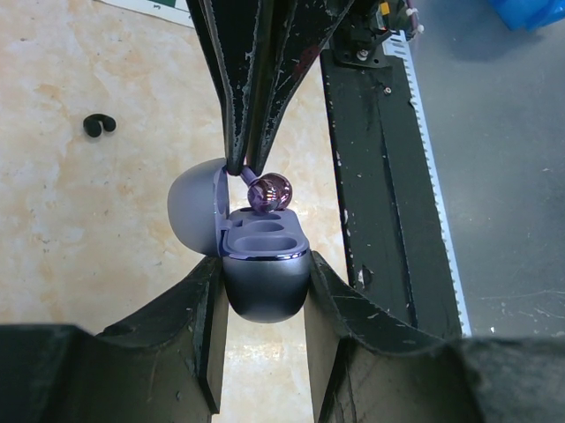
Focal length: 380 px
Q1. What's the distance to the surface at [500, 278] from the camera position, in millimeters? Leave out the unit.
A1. 433

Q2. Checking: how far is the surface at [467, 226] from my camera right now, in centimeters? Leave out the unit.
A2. 44.2

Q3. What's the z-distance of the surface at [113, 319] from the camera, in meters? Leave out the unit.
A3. 0.291

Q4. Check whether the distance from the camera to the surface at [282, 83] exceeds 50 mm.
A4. Yes

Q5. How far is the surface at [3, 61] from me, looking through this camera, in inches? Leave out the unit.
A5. 12.7

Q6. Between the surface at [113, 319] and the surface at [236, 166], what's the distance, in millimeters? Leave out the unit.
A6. 208

